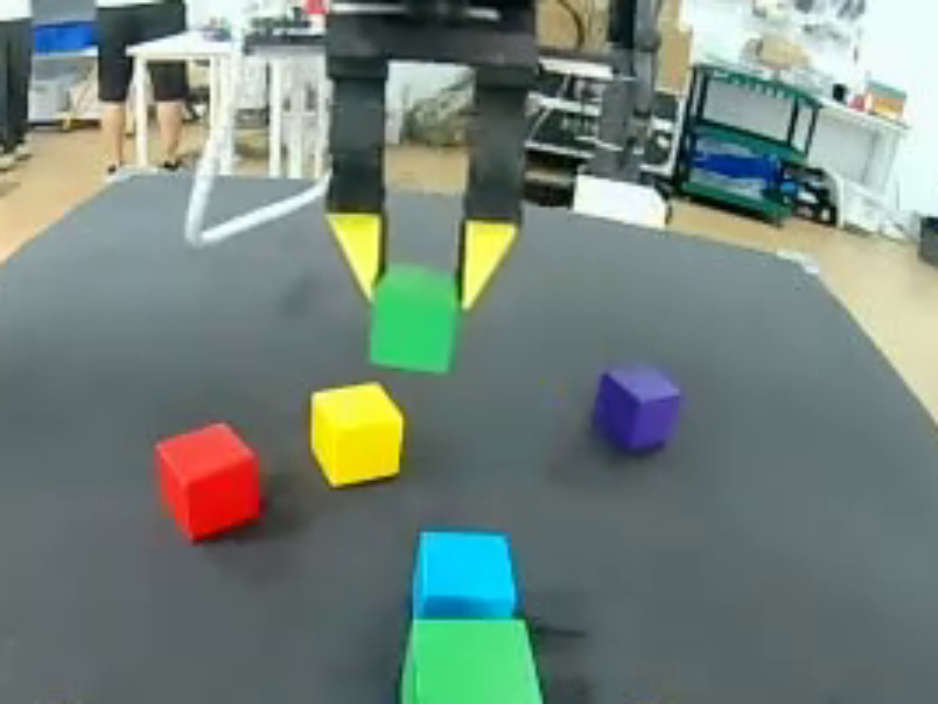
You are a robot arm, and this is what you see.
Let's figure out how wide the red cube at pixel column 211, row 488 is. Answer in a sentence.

My estimate is 3.6 cm.

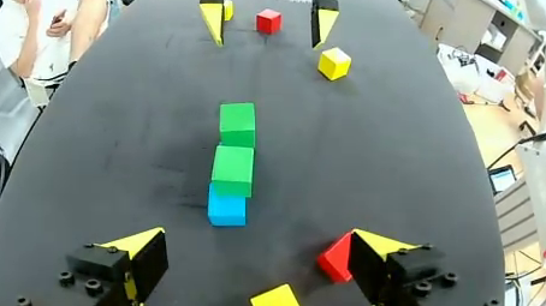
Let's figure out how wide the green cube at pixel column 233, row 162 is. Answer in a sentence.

My estimate is 2.9 cm.

